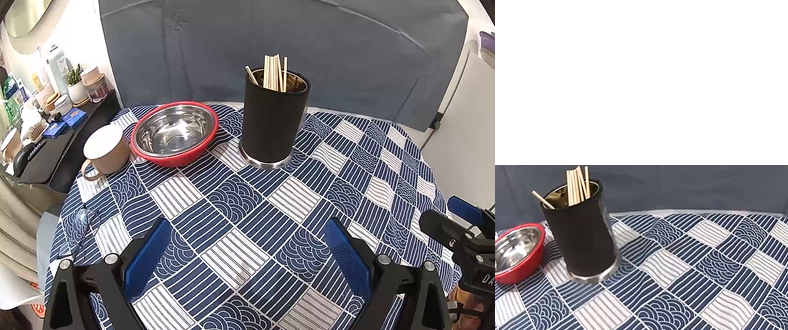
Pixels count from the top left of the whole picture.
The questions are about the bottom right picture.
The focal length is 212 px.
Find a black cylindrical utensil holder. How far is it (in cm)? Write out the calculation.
Location: (585, 237)
Opposite edges: (555, 239), (610, 226)
Apparent span = sqrt((610 - 555)^2 + (239 - 226)^2) = 57 px
Physical span ≈ 9.8 cm
Distance = focal length * physical span / apparent span = 212 * 9.8 / 57 = 36.4 cm
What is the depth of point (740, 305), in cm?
31.2
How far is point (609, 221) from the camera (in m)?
0.363
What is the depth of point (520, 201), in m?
0.535
